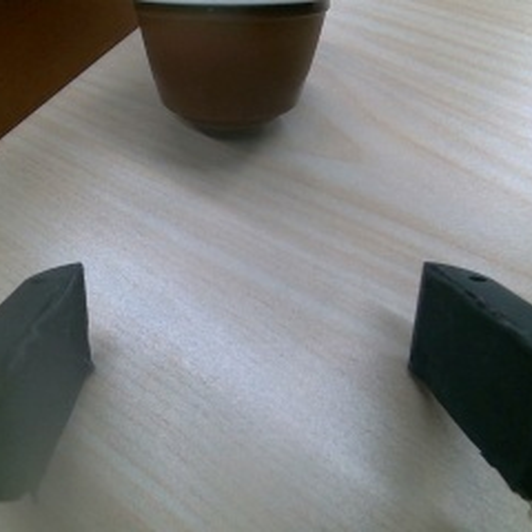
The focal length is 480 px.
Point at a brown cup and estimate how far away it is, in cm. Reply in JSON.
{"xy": [229, 49], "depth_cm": 10.3}
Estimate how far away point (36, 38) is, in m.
0.129
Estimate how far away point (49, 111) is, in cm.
14.3
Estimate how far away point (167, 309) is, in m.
0.112
